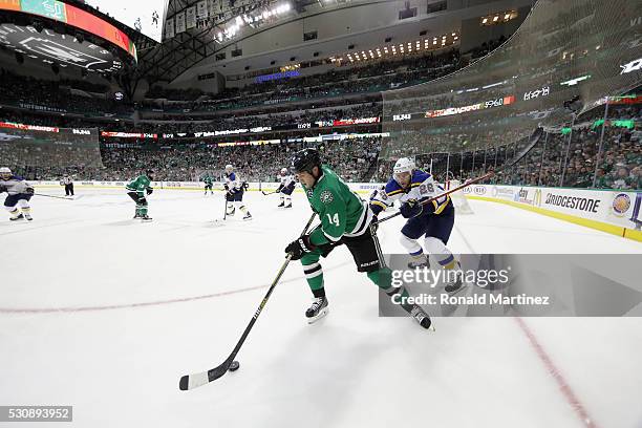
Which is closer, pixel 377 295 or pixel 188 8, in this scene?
pixel 377 295

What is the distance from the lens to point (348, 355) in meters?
1.94

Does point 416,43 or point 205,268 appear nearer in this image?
point 205,268

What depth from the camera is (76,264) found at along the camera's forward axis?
152 inches

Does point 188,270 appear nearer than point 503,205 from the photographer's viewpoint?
Yes

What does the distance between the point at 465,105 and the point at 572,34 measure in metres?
4.32

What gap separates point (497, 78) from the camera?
336 inches

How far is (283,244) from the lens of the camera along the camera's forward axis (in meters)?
4.99

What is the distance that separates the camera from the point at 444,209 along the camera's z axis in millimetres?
2975

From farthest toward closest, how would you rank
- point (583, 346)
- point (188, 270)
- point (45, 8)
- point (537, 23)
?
point (45, 8)
point (537, 23)
point (188, 270)
point (583, 346)

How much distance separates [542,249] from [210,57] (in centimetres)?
3653

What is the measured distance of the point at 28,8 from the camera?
14297mm

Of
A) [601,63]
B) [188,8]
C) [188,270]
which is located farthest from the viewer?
[188,8]

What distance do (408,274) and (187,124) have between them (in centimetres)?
3803

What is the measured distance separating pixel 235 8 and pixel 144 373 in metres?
24.9

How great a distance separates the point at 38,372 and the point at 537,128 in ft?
33.6

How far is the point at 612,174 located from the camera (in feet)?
19.5

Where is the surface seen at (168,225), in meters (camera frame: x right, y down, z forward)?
(-3.61, 0.26, 6.80)

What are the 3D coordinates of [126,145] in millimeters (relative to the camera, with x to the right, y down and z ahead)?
(-22824, -8059, 33750)

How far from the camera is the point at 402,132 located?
12.7 meters

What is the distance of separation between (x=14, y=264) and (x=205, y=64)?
3501 cm

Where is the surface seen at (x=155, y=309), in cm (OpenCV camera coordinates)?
(-148, 86, 259)

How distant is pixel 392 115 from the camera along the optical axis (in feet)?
43.1
